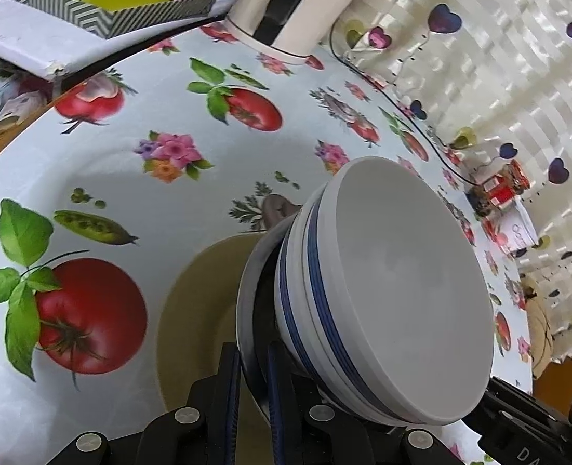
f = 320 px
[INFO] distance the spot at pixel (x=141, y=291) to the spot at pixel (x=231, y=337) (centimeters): 6.1
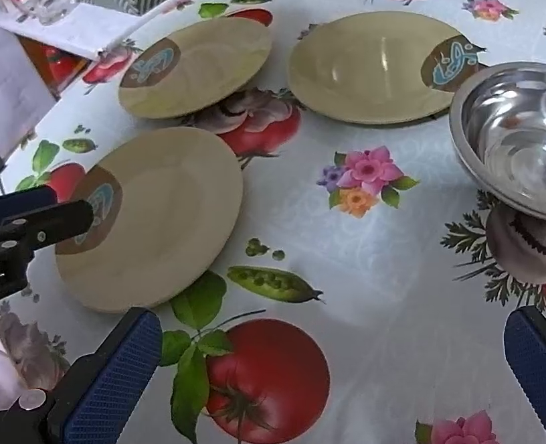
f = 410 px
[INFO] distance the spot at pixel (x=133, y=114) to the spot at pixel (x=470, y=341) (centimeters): 30.0
